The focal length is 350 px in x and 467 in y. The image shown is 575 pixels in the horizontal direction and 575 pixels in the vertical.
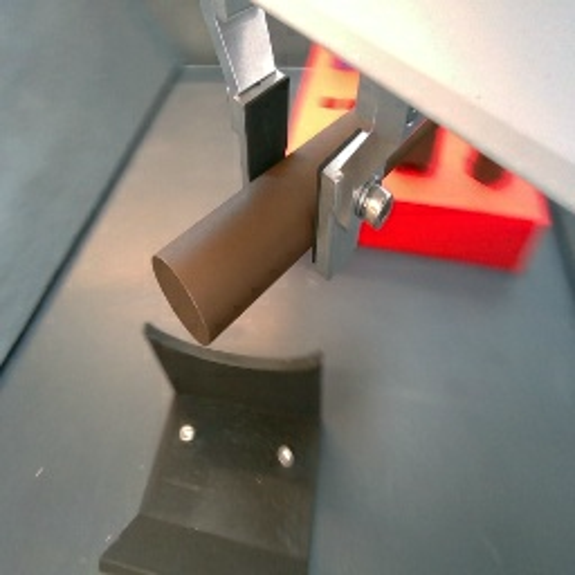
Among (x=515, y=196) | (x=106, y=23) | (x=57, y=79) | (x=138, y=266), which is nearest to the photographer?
(x=515, y=196)

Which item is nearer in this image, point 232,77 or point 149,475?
point 232,77

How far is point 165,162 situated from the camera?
1.459 ft

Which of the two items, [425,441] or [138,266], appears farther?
[138,266]

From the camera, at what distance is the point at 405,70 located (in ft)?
0.216

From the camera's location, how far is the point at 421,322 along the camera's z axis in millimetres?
306

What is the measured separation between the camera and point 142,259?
0.367 m

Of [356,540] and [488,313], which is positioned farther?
[488,313]

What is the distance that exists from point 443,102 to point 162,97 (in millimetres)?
538

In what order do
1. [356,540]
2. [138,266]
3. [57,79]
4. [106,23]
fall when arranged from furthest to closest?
[106,23] > [57,79] > [138,266] > [356,540]

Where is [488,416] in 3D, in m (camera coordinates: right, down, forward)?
(0.157, 0.073, 0.262)

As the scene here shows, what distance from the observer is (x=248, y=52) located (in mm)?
122

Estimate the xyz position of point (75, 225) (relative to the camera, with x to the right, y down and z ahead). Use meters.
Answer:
(-0.227, -0.051, 0.384)

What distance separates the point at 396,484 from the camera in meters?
0.245

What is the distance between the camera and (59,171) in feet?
1.278

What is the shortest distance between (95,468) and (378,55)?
0.291 m

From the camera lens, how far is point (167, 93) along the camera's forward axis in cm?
52.8

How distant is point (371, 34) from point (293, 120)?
1.375 feet

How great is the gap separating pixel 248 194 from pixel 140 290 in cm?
25.9

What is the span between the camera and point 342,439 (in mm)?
263

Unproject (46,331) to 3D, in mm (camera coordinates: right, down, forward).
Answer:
(-225, 32, 333)

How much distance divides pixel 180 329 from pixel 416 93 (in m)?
0.287

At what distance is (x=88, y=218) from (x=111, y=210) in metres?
0.025
